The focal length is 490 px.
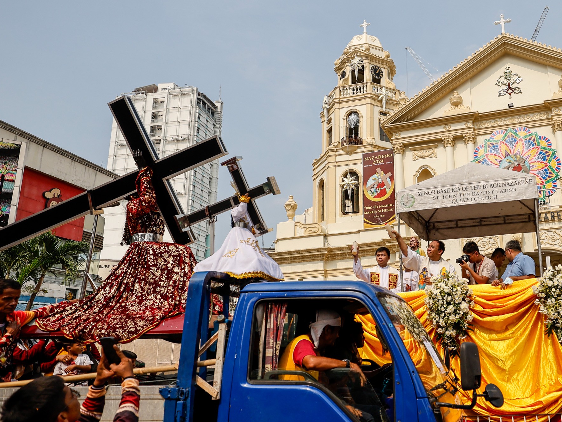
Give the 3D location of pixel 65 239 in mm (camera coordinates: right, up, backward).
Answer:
(-9234, -1233, -21064)

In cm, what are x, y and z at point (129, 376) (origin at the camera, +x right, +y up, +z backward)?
(-88, -96, -285)

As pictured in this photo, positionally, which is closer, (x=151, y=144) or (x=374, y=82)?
(x=151, y=144)

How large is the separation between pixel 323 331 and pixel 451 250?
17.9m

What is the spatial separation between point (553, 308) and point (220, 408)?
12.1ft

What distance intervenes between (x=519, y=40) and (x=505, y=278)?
21601mm

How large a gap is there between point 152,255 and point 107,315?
1024 mm

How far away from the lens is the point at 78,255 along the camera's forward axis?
20341 mm

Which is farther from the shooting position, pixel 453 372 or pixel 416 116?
pixel 416 116

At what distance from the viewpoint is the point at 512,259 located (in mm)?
6333

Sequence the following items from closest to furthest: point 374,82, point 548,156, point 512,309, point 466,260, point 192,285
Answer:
point 192,285 < point 512,309 < point 466,260 < point 548,156 < point 374,82

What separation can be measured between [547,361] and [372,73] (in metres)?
29.8

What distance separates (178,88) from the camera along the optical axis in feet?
229

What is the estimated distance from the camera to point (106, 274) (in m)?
37.1

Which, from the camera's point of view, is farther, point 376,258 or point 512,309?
point 376,258

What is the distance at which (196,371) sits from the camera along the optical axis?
10.3ft

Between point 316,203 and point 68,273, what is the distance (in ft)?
52.8

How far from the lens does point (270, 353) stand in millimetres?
3125

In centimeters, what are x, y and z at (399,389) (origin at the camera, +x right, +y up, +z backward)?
(70, -105, -284)

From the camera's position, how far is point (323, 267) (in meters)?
26.8

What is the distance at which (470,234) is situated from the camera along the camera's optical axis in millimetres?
9525

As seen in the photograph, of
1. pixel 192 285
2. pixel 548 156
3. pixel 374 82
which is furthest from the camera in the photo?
pixel 374 82

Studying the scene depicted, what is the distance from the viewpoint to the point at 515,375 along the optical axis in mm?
5003
